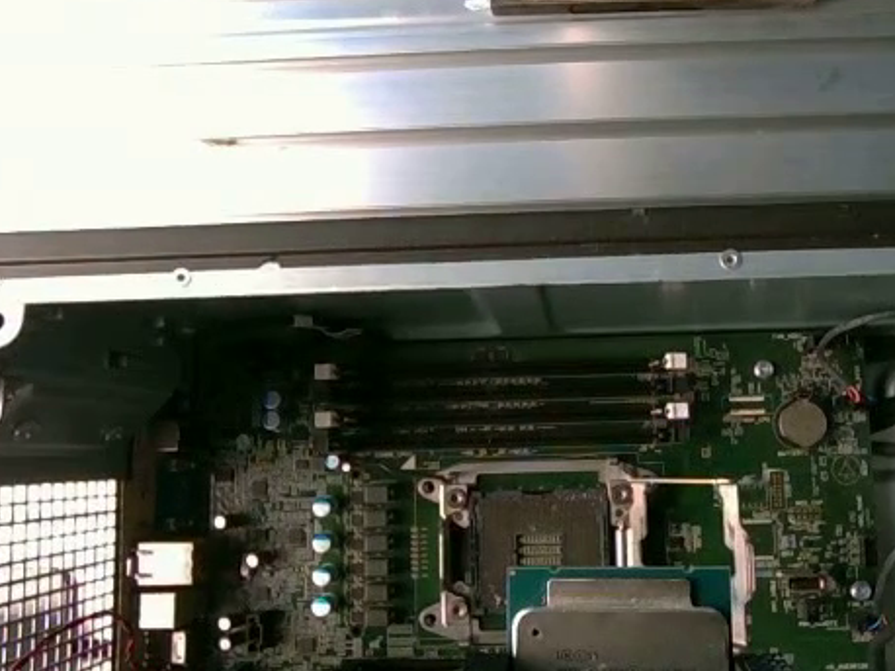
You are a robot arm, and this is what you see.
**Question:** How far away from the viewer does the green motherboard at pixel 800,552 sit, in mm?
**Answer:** Somewhere near 326 mm.

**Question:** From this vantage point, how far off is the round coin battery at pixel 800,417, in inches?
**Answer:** Approximately 12.9 in.

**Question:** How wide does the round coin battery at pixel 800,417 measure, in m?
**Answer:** Around 0.020 m across.

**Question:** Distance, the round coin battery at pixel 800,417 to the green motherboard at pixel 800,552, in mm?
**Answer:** roughly 57 mm

